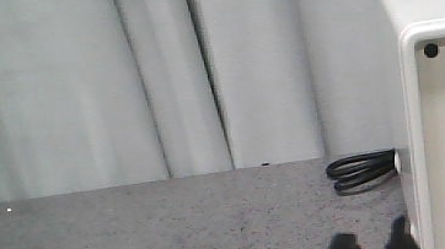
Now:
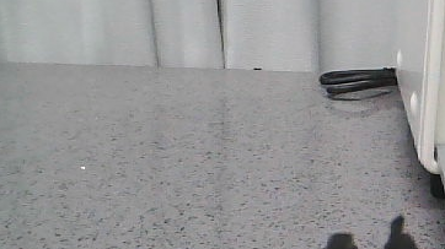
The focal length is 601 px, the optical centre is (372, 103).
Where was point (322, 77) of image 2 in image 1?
[328, 169]
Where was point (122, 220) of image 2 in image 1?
out of view
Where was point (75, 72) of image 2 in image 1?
[94, 201]
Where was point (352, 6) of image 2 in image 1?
[347, 89]
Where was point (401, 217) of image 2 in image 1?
out of view
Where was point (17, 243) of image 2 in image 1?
out of view
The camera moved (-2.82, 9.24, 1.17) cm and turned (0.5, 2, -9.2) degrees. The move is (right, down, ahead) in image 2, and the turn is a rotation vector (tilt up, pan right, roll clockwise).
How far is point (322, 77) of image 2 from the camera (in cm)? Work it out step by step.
Match in image 1: (328, 169)
Lens distortion: small
With the camera's turn undone = (328, 169) rotated by (-0.5, -2, 9.2) degrees = (296, 165)
Parallax in y = 165 − 77 = 88 px
Pixels from centre = 165 − 103 = 62 px
Depth = (focal length × move down − pixels from centre × move ahead) ÷ parallax = (601 × 9.24 − 62 × 1.17) ÷ 88 = (5553.24 − 72.54) ÷ 88 = 5480.7 ÷ 88 = 62.3 cm
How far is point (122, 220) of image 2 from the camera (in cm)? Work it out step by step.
Match in image 1: out of view, so can't triangulate
Depth ≈ 35.3 cm
